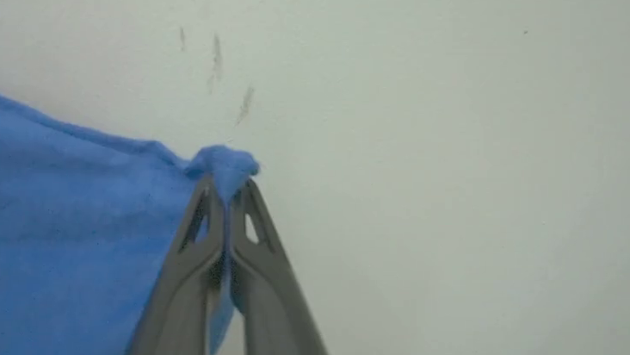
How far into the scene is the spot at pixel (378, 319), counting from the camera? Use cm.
23 cm
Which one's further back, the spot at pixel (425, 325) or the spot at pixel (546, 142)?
the spot at pixel (425, 325)
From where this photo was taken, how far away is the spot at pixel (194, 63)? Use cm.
15 cm
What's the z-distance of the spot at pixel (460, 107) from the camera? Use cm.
18 cm
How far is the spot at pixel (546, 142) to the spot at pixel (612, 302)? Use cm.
10 cm
